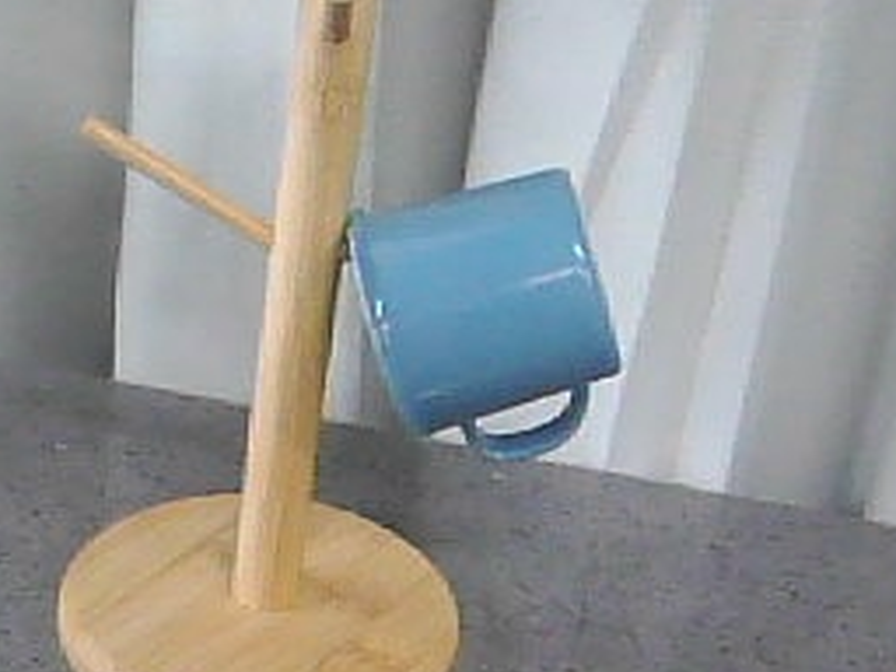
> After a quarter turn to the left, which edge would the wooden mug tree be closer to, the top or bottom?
Bottom.
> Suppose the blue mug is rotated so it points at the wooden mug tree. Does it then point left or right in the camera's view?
Left.
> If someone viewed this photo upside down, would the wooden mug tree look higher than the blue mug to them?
Yes.
